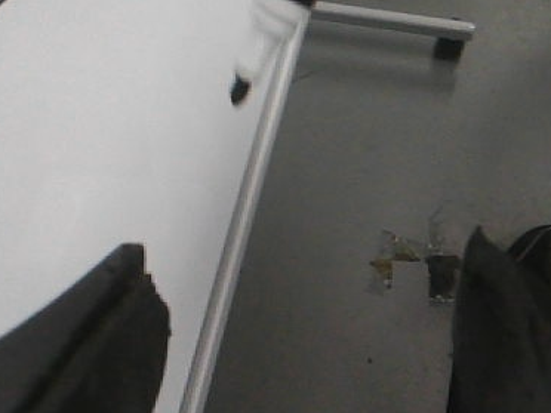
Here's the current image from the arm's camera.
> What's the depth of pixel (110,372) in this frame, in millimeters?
93 mm.
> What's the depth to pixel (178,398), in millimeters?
431 mm.
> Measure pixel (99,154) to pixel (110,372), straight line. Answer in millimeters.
306 mm.
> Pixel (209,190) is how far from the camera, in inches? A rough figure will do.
18 in.
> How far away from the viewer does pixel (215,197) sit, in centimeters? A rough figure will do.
45 cm.
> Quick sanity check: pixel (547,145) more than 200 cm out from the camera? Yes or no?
No.
